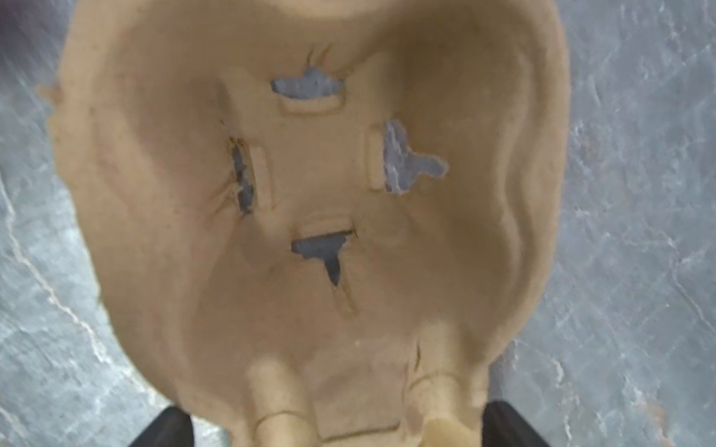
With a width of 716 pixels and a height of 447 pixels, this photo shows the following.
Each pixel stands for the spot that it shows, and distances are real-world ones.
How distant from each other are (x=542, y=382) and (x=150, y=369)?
160mm

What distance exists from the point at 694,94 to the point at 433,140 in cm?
12.1

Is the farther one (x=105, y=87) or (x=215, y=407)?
(x=215, y=407)

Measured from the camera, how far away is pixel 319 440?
100 mm

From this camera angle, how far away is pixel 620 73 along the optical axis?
0.489ft

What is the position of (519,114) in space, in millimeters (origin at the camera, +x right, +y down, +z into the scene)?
(36, -23, 91)

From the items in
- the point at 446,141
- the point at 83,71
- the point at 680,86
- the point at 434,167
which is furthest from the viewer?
the point at 680,86

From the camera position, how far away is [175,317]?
8.5 cm

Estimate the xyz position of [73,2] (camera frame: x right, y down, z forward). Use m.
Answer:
(-0.075, -0.054, 0.096)

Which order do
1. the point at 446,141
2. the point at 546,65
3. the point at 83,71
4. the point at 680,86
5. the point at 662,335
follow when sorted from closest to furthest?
1. the point at 83,71
2. the point at 546,65
3. the point at 446,141
4. the point at 680,86
5. the point at 662,335

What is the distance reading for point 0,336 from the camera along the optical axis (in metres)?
0.11

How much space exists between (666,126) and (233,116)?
163mm

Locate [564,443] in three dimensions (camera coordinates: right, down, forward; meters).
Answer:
(0.093, 0.093, 0.195)

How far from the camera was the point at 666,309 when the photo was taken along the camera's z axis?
0.620 feet

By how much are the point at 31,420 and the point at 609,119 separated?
222 millimetres

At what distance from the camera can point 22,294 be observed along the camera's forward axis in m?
0.11

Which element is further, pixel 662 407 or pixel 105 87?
pixel 662 407

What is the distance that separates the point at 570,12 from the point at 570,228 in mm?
74

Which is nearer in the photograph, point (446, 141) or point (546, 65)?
point (546, 65)

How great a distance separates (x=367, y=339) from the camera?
10.5cm

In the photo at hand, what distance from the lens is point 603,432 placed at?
20.0 centimetres

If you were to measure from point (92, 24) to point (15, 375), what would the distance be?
0.11 metres

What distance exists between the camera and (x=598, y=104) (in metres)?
0.15
